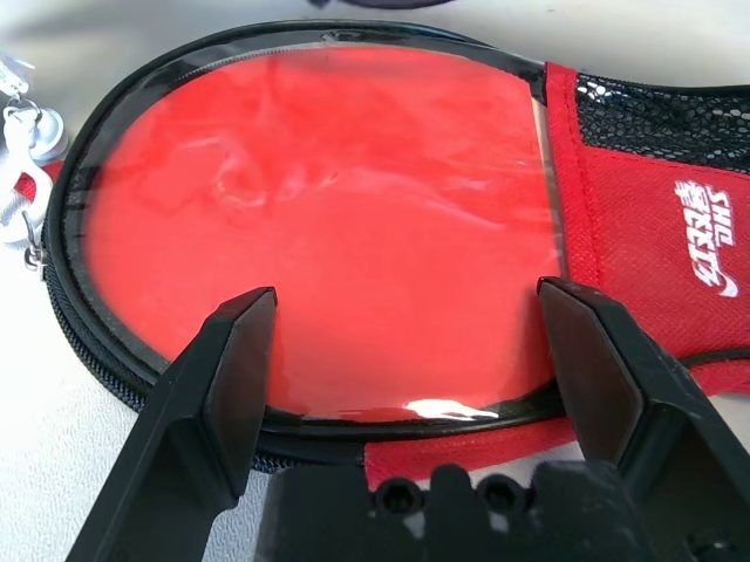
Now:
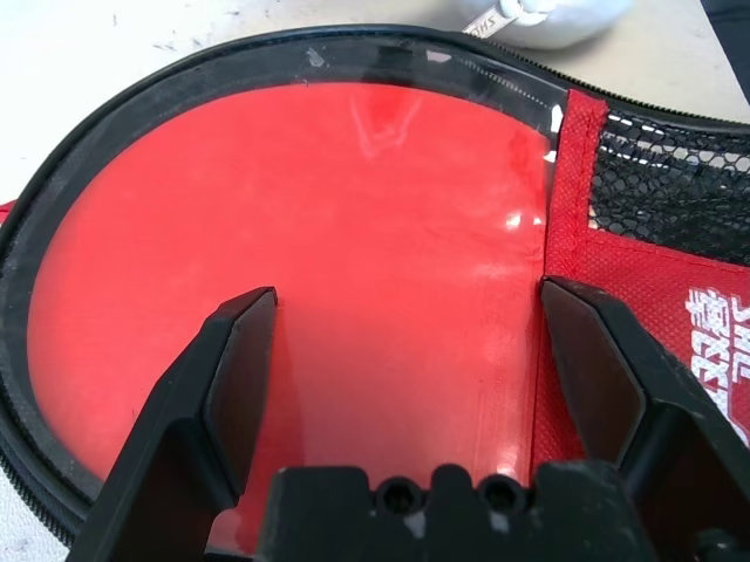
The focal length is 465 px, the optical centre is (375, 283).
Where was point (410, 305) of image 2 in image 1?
hidden
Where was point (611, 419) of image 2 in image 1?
on the gripper
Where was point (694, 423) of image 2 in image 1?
on the gripper
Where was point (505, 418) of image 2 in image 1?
hidden
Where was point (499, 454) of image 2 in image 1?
hidden
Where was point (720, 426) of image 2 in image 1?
on the gripper
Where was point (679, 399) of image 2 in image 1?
on the gripper
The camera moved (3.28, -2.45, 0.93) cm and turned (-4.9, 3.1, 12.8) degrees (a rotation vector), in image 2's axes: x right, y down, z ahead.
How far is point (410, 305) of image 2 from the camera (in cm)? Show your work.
Match in image 1: hidden, so can't triangulate
Depth by eye ≈ 12.9 cm
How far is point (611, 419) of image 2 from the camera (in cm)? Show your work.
Match in image 1: it moves with the camera, so can't triangulate
Depth by eye ≈ 8.4 cm
